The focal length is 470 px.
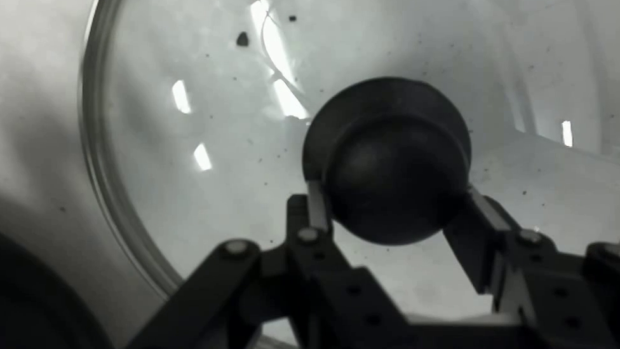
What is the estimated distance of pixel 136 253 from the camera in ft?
0.723

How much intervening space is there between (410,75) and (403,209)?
2.55 inches

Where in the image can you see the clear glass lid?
[211, 127]

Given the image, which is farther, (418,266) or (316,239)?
(418,266)

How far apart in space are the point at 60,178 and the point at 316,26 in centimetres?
14.0

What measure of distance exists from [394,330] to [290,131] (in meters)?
0.129

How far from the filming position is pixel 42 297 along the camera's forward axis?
0.208 metres

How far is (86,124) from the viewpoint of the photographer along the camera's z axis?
0.200 metres

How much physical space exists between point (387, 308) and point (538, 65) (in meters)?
0.141

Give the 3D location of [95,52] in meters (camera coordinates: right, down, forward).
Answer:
(-0.090, -0.051, 0.193)

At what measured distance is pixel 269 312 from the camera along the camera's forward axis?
0.118m

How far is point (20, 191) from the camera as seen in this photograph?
224mm

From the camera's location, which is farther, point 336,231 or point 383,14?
point 336,231

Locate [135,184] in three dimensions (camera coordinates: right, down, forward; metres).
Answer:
(-0.082, 0.005, 0.218)

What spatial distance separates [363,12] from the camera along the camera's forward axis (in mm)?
184

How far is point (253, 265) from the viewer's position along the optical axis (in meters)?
0.113

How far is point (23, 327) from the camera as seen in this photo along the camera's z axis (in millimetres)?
193

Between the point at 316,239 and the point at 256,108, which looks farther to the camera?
the point at 256,108
